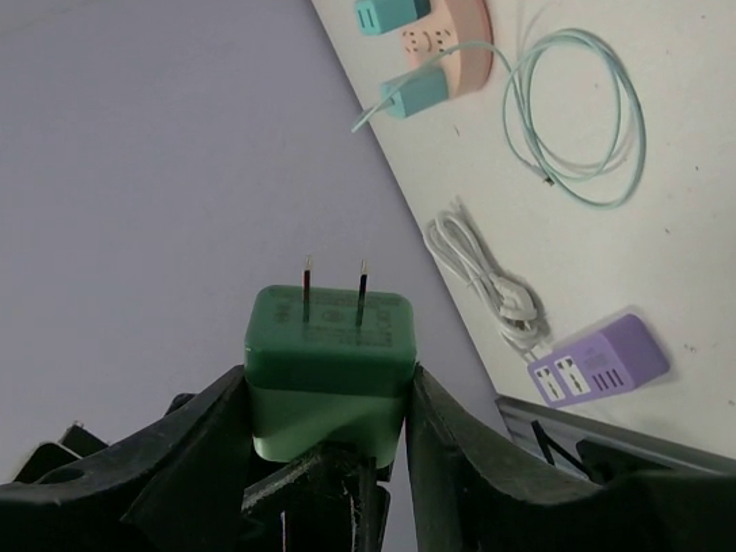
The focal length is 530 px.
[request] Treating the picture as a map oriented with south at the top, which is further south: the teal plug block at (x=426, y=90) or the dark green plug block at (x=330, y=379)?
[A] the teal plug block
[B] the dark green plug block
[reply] A
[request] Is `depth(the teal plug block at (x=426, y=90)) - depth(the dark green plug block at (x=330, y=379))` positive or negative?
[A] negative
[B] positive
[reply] B
